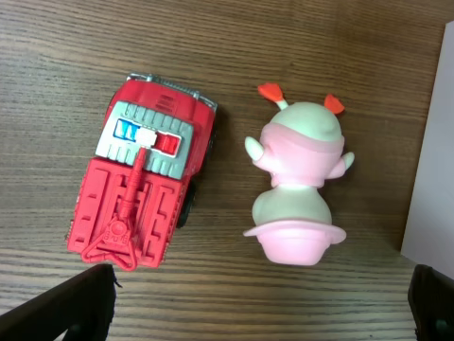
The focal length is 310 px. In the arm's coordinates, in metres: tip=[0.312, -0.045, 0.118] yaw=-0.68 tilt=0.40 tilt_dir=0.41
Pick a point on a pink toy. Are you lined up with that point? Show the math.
Pink toy: pixel (296, 152)
Where the gripper would land: (227, 199)
Gap right in the image ≈ 0.038 m
Gap up in the image ≈ 0.036 m
Image right, in the arm's axes = (cos(yaw), sin(yaw)) = (cos(-0.68), sin(-0.68)) = (0.778, -0.629)
Image up, in the arm's axes = (-sin(yaw), cos(yaw)) = (0.629, 0.778)
Move = gap right · image right + gap up · image up = 0.038 · (0.778, -0.629) + 0.036 · (0.629, 0.778) = (0.052, 0.004) m
Target = tip + move = (0.312, -0.045) + (0.052, 0.004) = (0.364, -0.041) m
Length of the move = √(0.052² + 0.004²) = 0.052 m
Lined up (within 0.02 m)? 0.052 ≥ 0.02, so no
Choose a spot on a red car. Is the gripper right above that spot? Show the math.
Red car: pixel (136, 192)
Where the gripper would land: (227, 199)
Gap right in the image ≈ -0.049 m
Gap up in the image ≈ 0.019 m
Image right, in the arm's axes = (cos(yaw), sin(yaw)) = (cos(-0.68), sin(-0.68)) = (0.778, -0.629)
Image up, in the arm's axes = (-sin(yaw), cos(yaw)) = (0.629, 0.778)
Move = gap right · image right + gap up · image up = -0.049 · (0.778, -0.629) + 0.019 · (0.629, 0.778) = (-0.026, 0.046) m
Target = tip + move = (0.312, -0.045) + (-0.026, 0.046) = (0.286, 0.001) m
Length of the move = √((-0.026)² + 0.046²) = 0.053 m
Lined up (within 0.02 m)? 0.053 ≥ 0.02, so no
